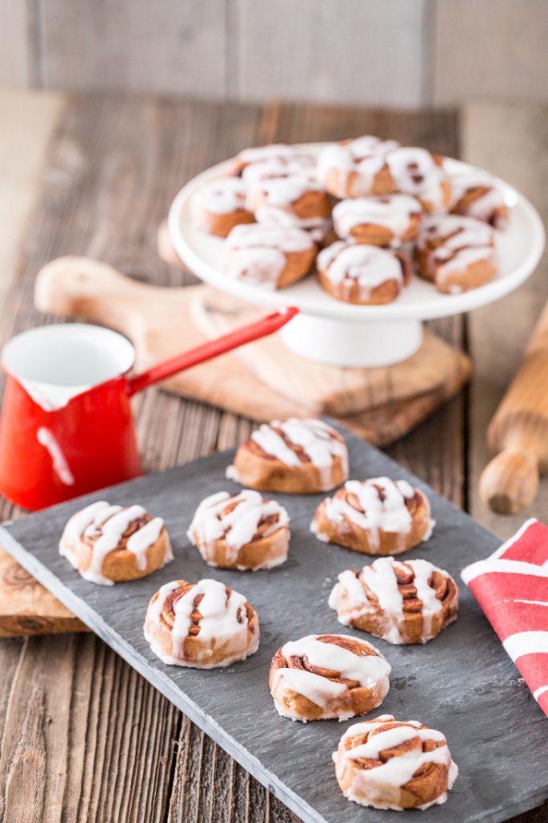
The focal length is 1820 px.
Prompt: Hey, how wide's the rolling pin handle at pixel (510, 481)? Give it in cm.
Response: 3.5 cm

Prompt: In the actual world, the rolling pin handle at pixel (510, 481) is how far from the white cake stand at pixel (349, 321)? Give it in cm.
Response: 16.9 cm

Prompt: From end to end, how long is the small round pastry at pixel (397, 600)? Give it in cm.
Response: 6.8 cm

